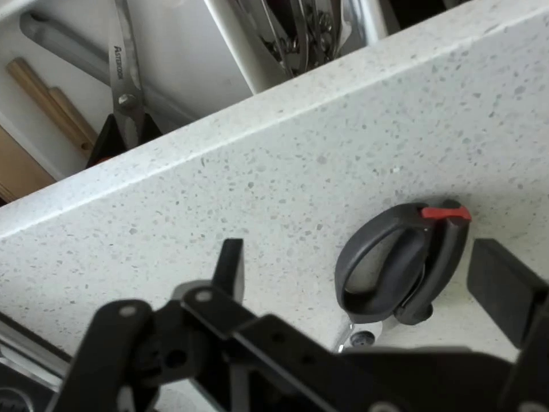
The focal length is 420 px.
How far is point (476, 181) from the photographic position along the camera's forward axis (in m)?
0.239

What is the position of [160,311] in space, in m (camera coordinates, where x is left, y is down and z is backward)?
(0.031, 0.029, -0.116)

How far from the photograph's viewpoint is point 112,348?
93 mm

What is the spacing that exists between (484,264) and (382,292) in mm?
130

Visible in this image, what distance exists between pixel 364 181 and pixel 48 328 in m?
0.252

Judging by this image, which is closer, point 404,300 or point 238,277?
point 238,277

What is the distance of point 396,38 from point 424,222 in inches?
3.91

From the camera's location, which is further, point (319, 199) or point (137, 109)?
point (137, 109)

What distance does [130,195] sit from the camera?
9.13 inches

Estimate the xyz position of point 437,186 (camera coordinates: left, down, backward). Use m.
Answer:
(-0.092, -0.011, -0.239)

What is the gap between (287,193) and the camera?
0.236 m

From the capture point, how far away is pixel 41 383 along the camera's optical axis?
32.5 cm

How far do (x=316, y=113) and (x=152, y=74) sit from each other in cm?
18.2

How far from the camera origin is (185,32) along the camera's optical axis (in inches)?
12.27

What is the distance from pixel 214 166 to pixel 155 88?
0.499ft

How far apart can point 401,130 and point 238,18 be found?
0.473ft

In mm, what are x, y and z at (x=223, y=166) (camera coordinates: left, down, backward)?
(27, -21, -222)

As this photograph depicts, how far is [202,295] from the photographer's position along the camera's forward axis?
0.114 meters

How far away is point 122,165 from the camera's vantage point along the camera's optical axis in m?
0.244

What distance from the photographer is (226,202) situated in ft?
0.780

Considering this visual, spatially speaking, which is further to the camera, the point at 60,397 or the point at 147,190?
the point at 147,190

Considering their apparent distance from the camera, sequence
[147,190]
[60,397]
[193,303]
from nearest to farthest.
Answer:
[60,397] < [193,303] < [147,190]

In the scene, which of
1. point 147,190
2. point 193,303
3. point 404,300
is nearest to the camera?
point 193,303
